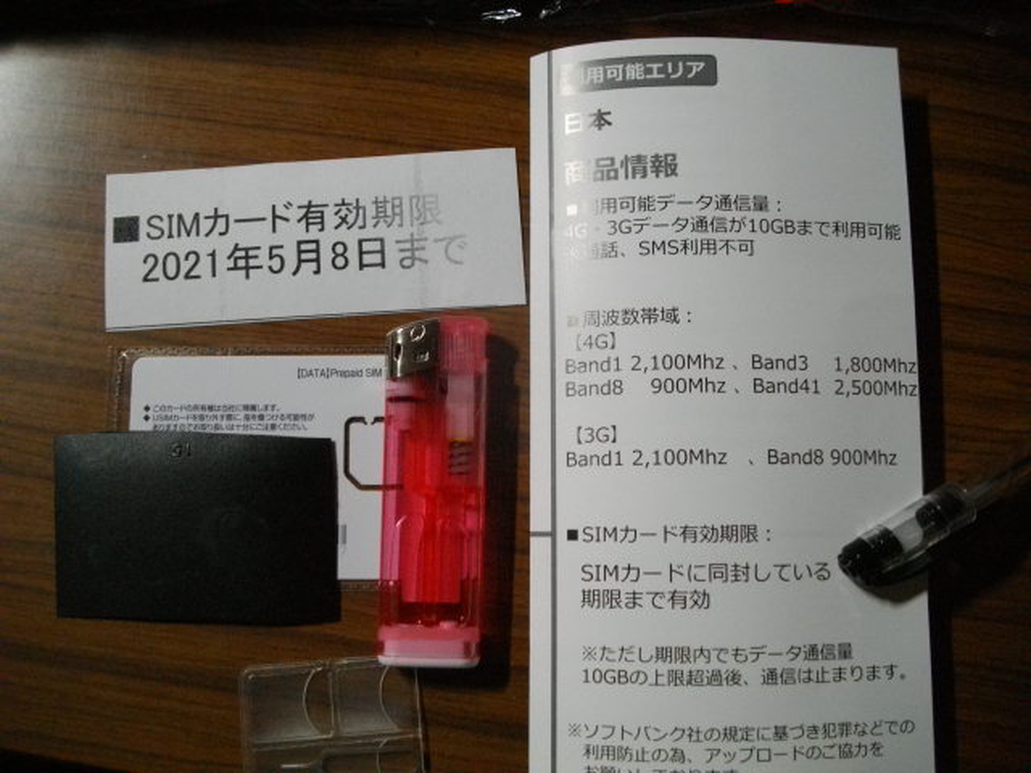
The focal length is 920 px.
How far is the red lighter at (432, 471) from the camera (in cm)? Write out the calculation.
Edge pixels: (436, 319), (430, 667)
Physical size ≈ 8.2 cm
Size in the image = sqrt((436 - 430)^2 + (667 - 319)^2) = 348 px
Depth = focal length * physical size / size in the image = 920 * 8.2 / 348 = 21.7 cm
